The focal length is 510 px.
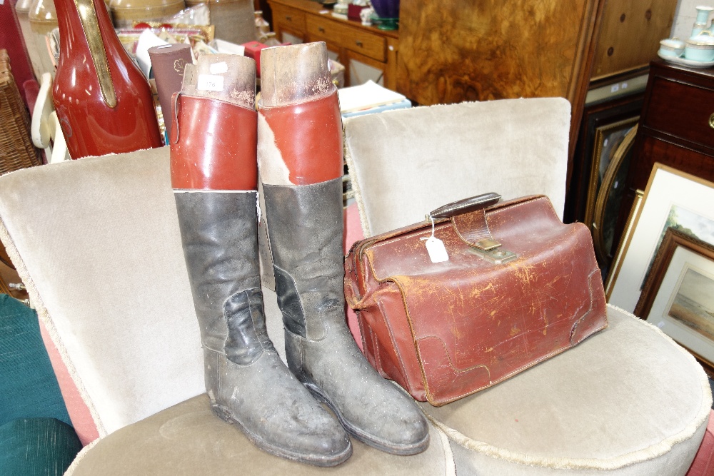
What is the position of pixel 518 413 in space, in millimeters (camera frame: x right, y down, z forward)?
(273, 296, 857)

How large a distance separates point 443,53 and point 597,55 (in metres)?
0.58

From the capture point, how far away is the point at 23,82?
2.04 meters

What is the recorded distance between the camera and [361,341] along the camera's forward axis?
1.02 m

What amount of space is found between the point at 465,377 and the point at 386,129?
0.50m

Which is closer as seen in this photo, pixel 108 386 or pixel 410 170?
pixel 108 386

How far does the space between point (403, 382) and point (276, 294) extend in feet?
0.92

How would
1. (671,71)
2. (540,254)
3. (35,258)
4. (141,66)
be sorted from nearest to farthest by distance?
(35,258)
(540,254)
(141,66)
(671,71)

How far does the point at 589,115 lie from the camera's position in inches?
64.0

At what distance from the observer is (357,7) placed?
9.20 feet

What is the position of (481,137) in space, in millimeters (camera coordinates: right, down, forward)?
(276, -223, 1126)

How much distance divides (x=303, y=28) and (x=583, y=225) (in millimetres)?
2810

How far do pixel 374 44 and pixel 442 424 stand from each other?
227 centimetres

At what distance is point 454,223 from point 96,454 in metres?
0.71

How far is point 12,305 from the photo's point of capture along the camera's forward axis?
115cm

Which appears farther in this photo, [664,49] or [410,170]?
[664,49]

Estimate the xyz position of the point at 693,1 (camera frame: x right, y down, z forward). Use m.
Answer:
(1.10, -0.77, 1.66)

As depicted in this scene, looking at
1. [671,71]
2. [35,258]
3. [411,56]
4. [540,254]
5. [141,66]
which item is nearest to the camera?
[35,258]

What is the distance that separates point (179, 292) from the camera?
901 millimetres

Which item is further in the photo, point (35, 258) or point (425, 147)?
point (425, 147)

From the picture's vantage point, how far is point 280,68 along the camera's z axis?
759 mm

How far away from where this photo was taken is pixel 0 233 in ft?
2.48

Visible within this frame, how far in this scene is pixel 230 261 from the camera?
81cm
